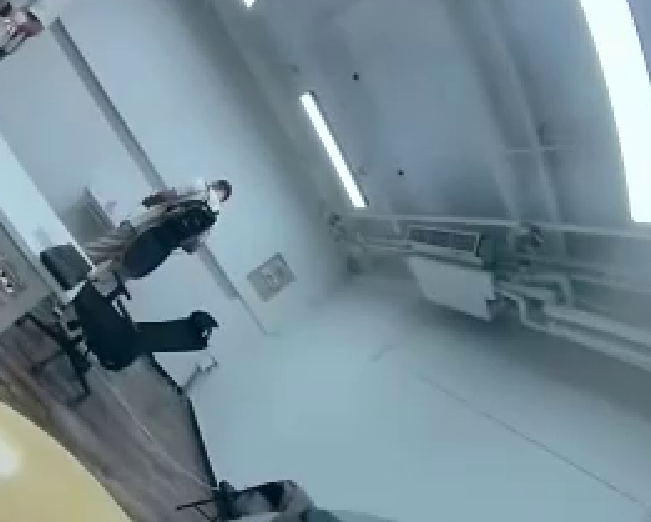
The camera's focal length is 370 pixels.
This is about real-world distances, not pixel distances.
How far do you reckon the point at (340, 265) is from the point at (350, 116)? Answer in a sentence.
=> The segment joining the point at (340, 265) and the point at (350, 116) has a length of 2.66 metres.
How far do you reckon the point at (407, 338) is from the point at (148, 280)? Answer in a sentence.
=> The segment joining the point at (407, 338) and the point at (148, 280) has a length of 3.73 metres.
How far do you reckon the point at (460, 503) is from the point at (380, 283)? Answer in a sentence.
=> The segment joining the point at (460, 503) and the point at (380, 283) has a length of 3.82 metres.
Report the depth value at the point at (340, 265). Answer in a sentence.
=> Judging by eye, the point at (340, 265) is 6.52 metres from the camera.
